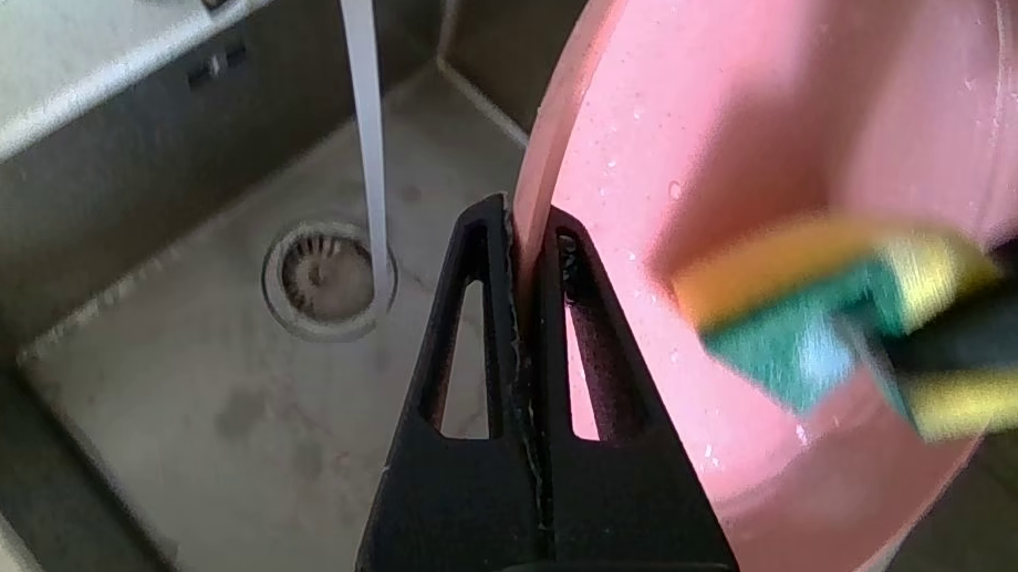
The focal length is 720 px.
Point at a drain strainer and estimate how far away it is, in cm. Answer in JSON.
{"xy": [319, 286], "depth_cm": 63.7}
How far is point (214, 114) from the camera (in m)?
0.543
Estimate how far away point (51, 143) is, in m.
0.446
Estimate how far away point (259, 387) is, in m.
0.599
